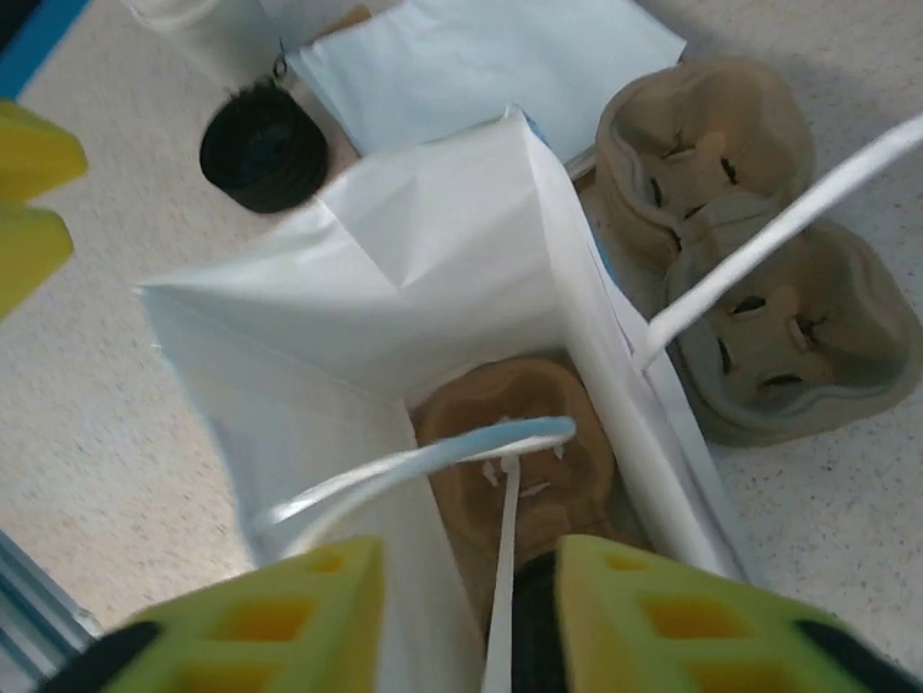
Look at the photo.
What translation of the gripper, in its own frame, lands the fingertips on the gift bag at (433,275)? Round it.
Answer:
left: 0 inches; up: 0 inches; forward: 5 inches
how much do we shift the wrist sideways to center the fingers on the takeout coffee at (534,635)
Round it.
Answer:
right: 1 inch
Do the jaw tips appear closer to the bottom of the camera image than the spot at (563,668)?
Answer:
no
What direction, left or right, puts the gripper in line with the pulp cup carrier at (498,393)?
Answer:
right
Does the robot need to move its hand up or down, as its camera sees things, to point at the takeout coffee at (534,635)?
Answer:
down
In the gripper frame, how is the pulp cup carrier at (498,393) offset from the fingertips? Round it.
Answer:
right: 1 inch; down: 4 inches; forward: 9 inches
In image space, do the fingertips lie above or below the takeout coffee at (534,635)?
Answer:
above
